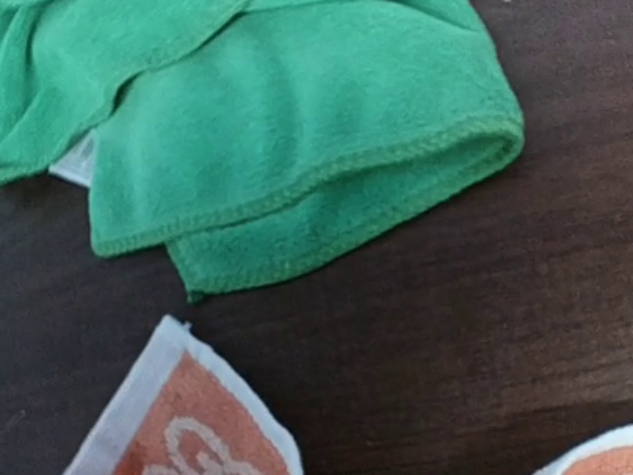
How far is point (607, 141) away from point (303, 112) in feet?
0.300

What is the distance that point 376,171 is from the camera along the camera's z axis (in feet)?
0.497

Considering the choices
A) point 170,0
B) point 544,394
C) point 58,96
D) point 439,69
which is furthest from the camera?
point 58,96

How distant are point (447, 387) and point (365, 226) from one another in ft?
0.168

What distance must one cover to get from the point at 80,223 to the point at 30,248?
0.107 ft

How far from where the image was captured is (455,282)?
141 millimetres

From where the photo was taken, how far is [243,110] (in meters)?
0.169

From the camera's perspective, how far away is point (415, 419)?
0.135 meters

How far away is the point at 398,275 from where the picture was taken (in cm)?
14.7

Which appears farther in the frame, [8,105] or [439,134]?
[8,105]

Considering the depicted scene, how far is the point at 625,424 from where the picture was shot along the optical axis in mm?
114

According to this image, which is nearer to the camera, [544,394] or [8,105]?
[544,394]

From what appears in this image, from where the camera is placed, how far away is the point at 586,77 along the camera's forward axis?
0.465ft

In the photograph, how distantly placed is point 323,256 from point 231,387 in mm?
48

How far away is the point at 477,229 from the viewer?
142mm

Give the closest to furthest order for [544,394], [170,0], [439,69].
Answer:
[544,394], [439,69], [170,0]

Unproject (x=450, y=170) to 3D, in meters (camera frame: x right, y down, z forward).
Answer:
(0.037, -0.019, 0.145)

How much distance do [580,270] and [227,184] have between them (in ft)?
0.356

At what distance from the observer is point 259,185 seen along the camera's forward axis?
16.2 centimetres

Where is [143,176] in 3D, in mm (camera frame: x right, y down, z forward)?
(-61, -22, 179)

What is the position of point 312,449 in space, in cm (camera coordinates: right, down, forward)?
(-0.1, 6.0, 14.2)

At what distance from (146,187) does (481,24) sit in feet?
0.404
